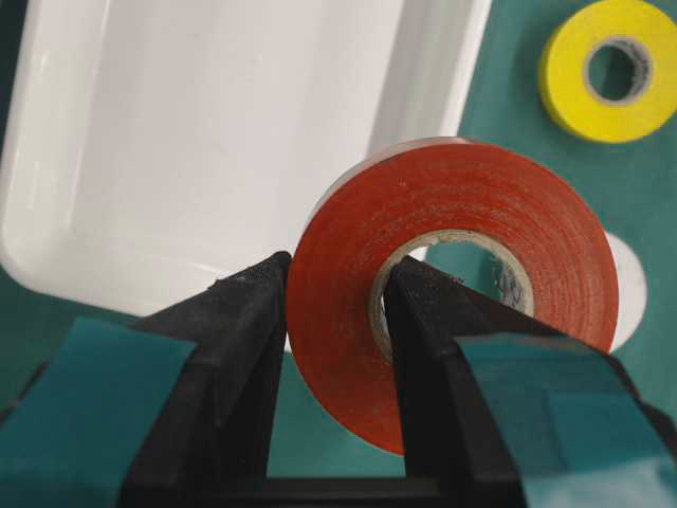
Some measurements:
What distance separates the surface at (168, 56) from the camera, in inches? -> 14.8 inches.
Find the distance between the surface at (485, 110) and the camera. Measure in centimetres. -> 37.8 centimetres.
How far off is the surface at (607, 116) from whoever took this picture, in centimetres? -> 35.8 centimetres.
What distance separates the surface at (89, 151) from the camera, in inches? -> 15.2 inches.
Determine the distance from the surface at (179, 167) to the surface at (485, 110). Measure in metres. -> 0.176 metres.
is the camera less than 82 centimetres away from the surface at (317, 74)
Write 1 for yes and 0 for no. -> 1
